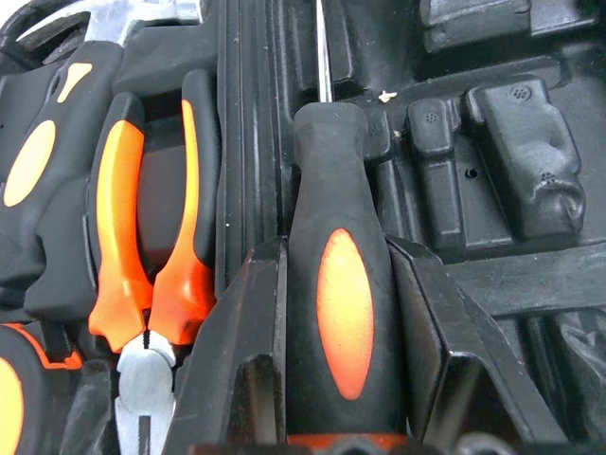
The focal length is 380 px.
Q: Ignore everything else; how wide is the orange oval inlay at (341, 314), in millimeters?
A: 11
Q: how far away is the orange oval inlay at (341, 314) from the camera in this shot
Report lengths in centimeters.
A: 6.9
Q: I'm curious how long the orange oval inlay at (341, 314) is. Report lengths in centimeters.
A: 3.3
